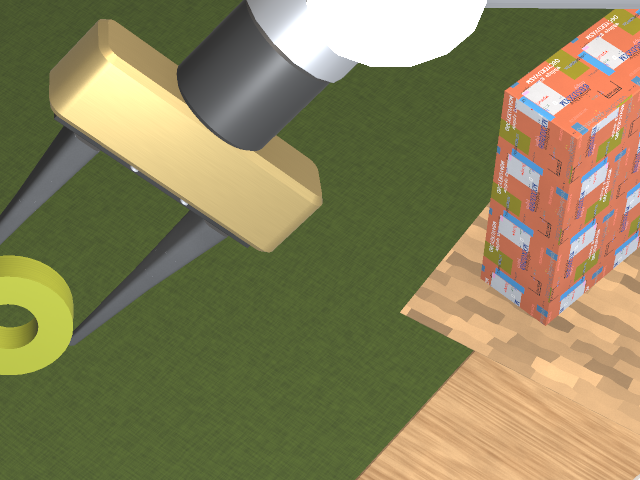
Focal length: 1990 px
Query: Let me know the depth of point (547, 249).
Result: 1.40 m
Query: Let me know the depth of point (608, 51).
Result: 1.37 m
Query: Let me know the depth of point (36, 66).
Result: 2.58 m
Query: Let me know the depth of point (609, 63).
Result: 1.36 m
